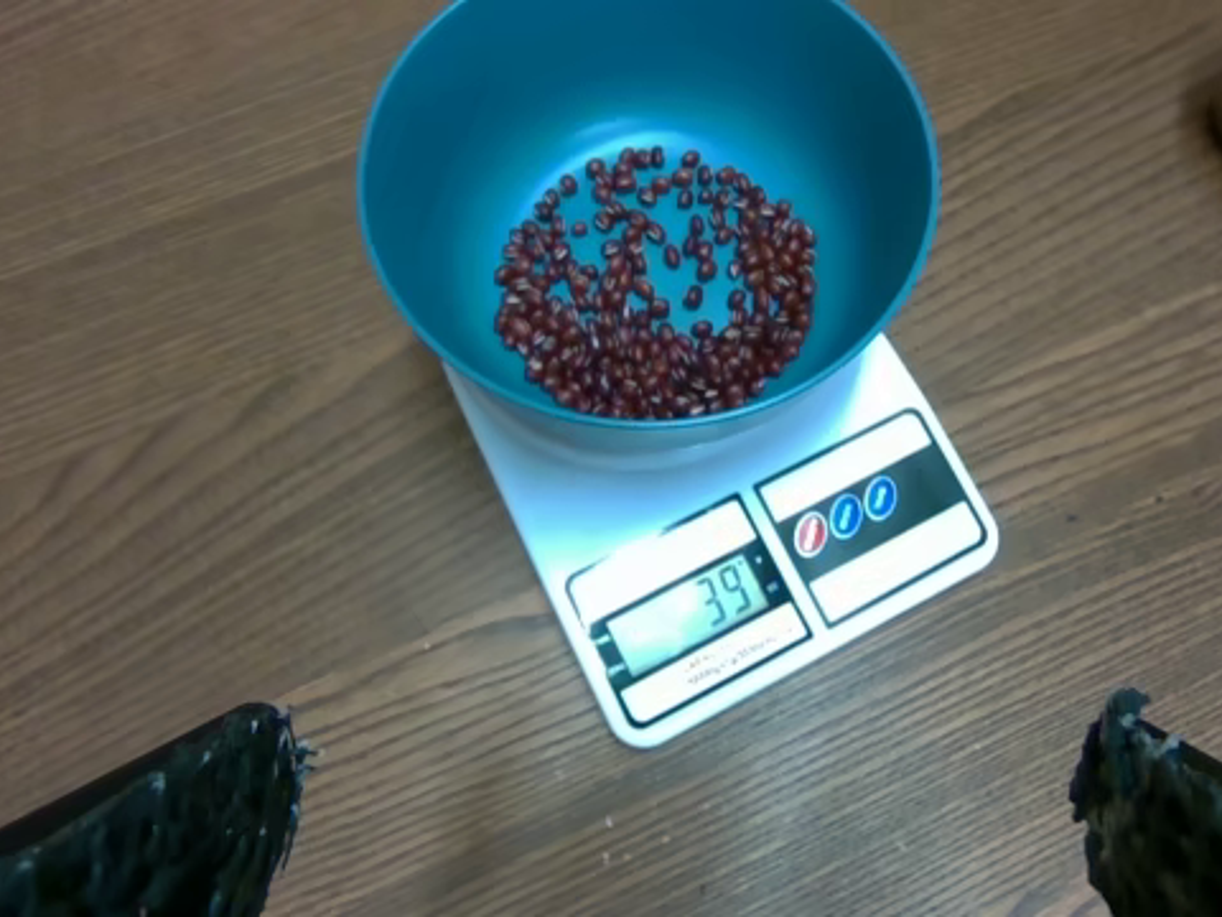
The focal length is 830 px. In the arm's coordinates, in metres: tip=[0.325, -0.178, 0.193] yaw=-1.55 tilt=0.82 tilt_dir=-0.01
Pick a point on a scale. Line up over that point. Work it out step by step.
Scale: at (551, 485)
Going straight down, the gripper lands at: (678, 764)
Error right in the image ≈ -0.046 m
Error up in the image ≈ 0.091 m
Image right, in the arm's axes = (cos(yaw), sin(yaw)) = (cos(-1.55), sin(-1.55)) = (0.021, -1.000)
Image up, in the arm's axes = (-sin(yaw), cos(yaw)) = (1.000, 0.021)
Move = error right × image right + error up × image up = -0.046 × (0.021, -1.000) + 0.091 × (1.000, 0.021) = (0.090, 0.048) m
Target = tip + move = (0.325, -0.178) + (0.090, 0.048) = (0.415, -0.130) m
Length of the move = √(0.090² + 0.048²) = 0.102 m
Already lined up (within 0.02 m)? 0.102 ≥ 0.02, so no
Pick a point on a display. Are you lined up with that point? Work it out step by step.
Display: at (698, 607)
Going straight down, the gripper lands at: (678, 764)
Error right in the image ≈ 0.006 m
Error up in the image ≈ 0.050 m
Image right, in the arm's axes = (cos(yaw), sin(yaw)) = (cos(-1.55), sin(-1.55)) = (0.021, -1.000)
Image up, in the arm's axes = (-sin(yaw), cos(yaw)) = (1.000, 0.021)
Move = error right × image right + error up × image up = 0.006 × (0.021, -1.000) + 0.050 × (1.000, 0.021) = (0.050, -0.005) m
Target = tip + move = (0.325, -0.178) + (0.050, -0.005) = (0.375, -0.183) m
Length of the move = √(0.050² + (-0.005)²) = 0.050 m
Lined up (within 0.02 m)? 0.050 ≥ 0.02, so no
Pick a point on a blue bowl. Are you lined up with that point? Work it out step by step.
Blue bowl: at (431, 154)
Going straight down, the gripper lands at: (678, 764)
Error right in the image ≈ -0.082 m
Error up in the image ≈ 0.183 m
Image right, in the arm's axes = (cos(yaw), sin(yaw)) = (cos(-1.55), sin(-1.55)) = (0.021, -1.000)
Image up, in the arm's axes = (-sin(yaw), cos(yaw)) = (1.000, 0.021)
Move = error right × image right + error up × image up = -0.082 × (0.021, -1.000) + 0.183 × (1.000, 0.021) = (0.181, 0.086) m
Target = tip + move = (0.325, -0.178) + (0.181, 0.086) = (0.506, -0.092) m
Length of the move = √(0.181² + 0.086²) = 0.200 m
Lined up (within 0.02 m)? 0.200 ≥ 0.02, so no
